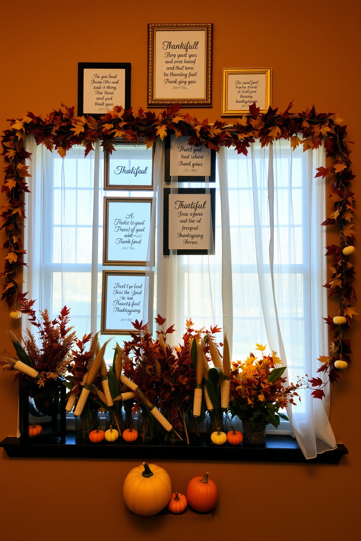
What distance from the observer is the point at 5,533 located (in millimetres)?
2055

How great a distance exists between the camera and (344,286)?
2053 millimetres

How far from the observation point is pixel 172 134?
7.03ft

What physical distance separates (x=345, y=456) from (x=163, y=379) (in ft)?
3.65

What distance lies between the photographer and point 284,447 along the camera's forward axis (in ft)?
6.54

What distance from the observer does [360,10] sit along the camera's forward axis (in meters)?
2.11

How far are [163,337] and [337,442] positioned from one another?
1.13 m

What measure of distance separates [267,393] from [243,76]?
1771 millimetres

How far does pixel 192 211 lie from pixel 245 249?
0.38m

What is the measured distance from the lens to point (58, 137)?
2.09 metres

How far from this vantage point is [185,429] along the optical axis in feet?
6.54

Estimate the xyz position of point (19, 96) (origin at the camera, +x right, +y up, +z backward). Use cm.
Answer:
(-94, 102, -217)

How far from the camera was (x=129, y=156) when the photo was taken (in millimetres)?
2170

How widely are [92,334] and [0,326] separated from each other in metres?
0.56

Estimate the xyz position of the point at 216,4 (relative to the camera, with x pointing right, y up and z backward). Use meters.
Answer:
(0.21, 1.54, -2.14)

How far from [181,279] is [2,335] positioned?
1.10 metres

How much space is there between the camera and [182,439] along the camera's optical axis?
1.99 metres

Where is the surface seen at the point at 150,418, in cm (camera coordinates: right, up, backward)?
(-16, -80, -200)
